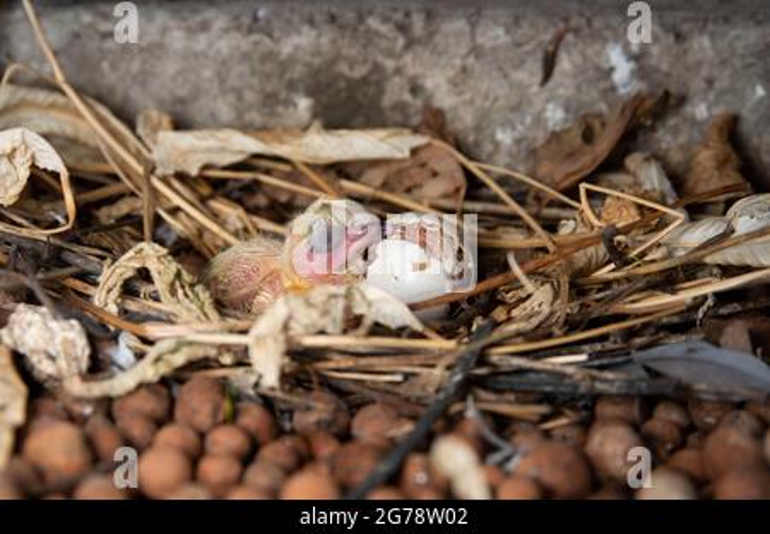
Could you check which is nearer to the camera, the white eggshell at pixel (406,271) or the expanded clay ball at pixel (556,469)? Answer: The expanded clay ball.
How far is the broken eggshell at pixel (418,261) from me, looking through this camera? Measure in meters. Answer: The camera is 0.392 m from the broken eggshell at pixel (418,261).
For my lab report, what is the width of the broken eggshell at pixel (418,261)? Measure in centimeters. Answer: My estimate is 2.5 cm.
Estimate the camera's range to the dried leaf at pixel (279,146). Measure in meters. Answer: It's 0.463 m away.
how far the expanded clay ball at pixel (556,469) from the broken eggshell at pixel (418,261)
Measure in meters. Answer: 0.085 m or so.
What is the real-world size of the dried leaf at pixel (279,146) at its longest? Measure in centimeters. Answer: Around 8.8 cm long.
